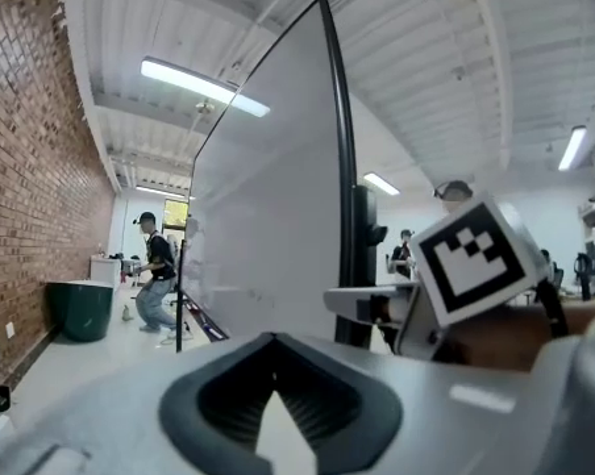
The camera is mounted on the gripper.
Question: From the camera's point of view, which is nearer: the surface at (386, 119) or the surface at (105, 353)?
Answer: It looks like the surface at (105, 353) is nearer.

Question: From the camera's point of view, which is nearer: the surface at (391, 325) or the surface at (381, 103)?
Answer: It looks like the surface at (391, 325) is nearer.

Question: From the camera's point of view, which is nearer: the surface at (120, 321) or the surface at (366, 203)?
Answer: It looks like the surface at (366, 203) is nearer.

